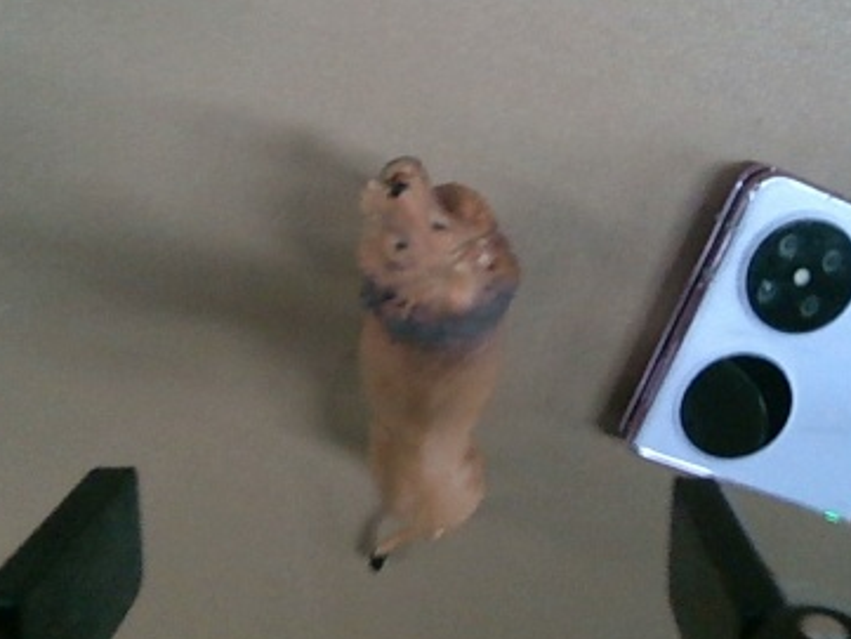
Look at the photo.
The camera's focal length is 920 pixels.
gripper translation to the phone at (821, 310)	right 10.0 cm; up 2.7 cm; forward 6.8 cm
